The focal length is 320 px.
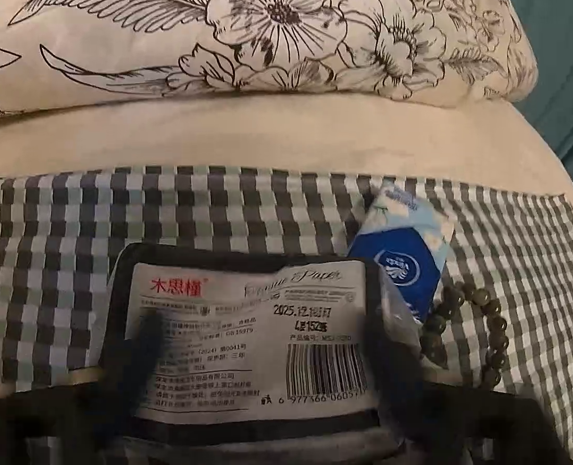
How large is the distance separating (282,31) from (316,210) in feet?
0.418

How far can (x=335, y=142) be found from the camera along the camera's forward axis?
22.9 cm

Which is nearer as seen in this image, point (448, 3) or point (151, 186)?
point (151, 186)

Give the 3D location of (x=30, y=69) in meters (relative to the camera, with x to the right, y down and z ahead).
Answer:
(-0.165, -0.109, 0.140)

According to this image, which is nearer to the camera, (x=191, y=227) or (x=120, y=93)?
(x=191, y=227)

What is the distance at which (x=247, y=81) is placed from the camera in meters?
0.214

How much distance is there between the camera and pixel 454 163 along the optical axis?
255 mm

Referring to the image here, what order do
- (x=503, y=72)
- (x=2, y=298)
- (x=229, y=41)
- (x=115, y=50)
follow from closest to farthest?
(x=2, y=298), (x=115, y=50), (x=229, y=41), (x=503, y=72)

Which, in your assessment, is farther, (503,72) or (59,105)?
(503,72)

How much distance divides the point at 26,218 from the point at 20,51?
0.113 meters

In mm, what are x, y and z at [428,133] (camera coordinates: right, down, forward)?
(136, -93, 273)

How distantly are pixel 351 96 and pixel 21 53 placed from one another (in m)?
0.271

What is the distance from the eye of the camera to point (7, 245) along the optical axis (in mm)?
128

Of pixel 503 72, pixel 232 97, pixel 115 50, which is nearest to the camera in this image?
pixel 115 50

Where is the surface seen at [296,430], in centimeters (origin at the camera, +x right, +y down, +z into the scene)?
(0.4, 5.3, 7.5)

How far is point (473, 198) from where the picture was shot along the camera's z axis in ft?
0.739

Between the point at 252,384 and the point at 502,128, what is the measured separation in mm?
428

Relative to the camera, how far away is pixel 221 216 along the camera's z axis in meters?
0.172

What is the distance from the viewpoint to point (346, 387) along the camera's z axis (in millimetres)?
83

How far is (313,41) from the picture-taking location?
203 mm

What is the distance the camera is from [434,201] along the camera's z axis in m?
0.212

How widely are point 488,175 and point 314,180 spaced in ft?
0.617
